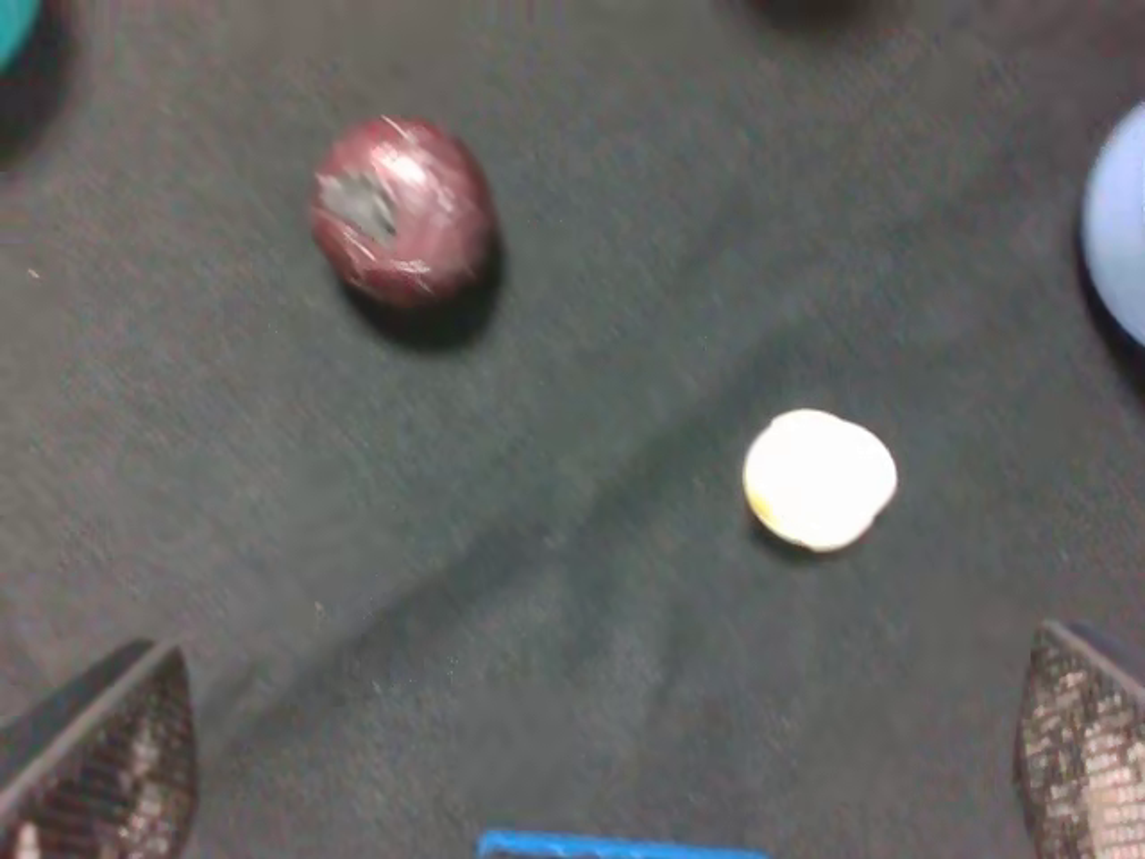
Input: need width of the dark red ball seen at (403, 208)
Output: ~5.8 cm
